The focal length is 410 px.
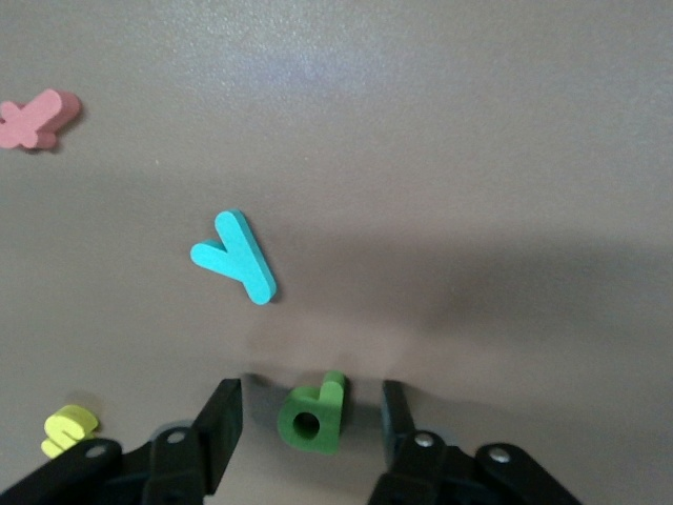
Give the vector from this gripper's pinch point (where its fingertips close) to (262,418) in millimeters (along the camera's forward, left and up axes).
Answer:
(2, 21, -7)

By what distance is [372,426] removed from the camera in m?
0.159

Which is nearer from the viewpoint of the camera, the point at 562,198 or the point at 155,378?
the point at 562,198

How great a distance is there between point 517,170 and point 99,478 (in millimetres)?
146

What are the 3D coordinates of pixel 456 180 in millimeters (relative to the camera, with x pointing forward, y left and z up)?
(133, -39, 24)

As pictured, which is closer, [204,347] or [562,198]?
[562,198]

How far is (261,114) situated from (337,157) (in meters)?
0.030

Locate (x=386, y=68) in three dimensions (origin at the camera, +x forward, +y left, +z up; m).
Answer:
(0.129, -0.015, 0.059)

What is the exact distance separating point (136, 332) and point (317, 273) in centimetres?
8.2

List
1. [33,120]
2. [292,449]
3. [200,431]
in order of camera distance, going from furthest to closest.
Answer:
1. [292,449]
2. [33,120]
3. [200,431]

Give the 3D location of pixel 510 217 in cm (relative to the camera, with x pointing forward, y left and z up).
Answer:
(13.3, -5.6, 1.2)

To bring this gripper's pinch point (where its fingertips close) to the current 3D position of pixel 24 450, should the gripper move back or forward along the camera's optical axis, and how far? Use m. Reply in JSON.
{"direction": "forward", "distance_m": 0.028}

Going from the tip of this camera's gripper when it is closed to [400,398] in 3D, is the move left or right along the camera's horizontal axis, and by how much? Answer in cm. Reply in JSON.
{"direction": "right", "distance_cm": 3.2}

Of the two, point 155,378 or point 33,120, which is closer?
point 33,120

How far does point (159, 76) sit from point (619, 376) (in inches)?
7.49

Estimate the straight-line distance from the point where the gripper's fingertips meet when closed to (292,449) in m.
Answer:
0.023

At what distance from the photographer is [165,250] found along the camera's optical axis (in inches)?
6.13

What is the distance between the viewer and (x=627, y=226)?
0.128m

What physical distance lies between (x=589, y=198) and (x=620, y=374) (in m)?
0.063

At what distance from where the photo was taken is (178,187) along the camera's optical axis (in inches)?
5.86

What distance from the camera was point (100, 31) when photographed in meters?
0.140

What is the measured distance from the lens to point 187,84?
0.458 feet

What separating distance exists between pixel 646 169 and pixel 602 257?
0.029 metres

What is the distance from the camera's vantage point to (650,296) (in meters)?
0.132

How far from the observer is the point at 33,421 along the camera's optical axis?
7.35 inches

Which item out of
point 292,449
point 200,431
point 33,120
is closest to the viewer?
point 200,431

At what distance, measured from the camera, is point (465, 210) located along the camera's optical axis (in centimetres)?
13.5
